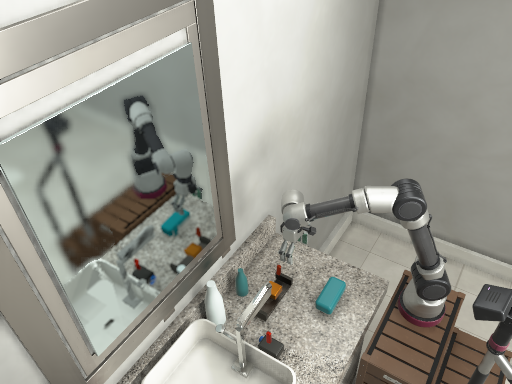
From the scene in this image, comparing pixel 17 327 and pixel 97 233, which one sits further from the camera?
pixel 97 233

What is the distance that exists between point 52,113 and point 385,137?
2339 mm

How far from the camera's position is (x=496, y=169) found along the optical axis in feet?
8.496

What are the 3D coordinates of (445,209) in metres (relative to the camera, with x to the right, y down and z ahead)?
(1.271, 0.117, 2.940)

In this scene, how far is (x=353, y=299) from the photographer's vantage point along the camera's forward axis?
6.013ft

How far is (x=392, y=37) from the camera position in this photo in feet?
8.174

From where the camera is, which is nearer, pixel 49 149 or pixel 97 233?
pixel 49 149

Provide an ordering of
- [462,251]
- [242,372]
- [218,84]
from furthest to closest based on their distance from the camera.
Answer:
[462,251] → [242,372] → [218,84]

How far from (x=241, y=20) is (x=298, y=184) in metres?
1.070

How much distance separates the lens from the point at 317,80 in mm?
2068

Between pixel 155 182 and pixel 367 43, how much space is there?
172.6 centimetres

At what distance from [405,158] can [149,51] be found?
217.7 cm

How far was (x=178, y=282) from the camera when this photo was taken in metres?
1.607

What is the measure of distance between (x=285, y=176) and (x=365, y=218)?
1403 mm

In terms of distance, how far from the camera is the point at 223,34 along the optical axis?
135.1cm

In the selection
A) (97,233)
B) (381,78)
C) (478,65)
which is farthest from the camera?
(381,78)

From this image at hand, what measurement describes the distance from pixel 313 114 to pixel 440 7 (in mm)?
888

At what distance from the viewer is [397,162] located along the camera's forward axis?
9.648ft

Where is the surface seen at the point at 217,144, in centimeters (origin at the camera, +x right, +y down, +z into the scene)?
(-13.2, -16.3, 150.4)

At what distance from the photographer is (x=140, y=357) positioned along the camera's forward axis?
1.558m

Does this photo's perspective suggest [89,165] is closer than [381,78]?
Yes

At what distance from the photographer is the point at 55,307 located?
1126 mm

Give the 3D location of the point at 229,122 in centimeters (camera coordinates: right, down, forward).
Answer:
(-9.3, -24.5, 154.4)
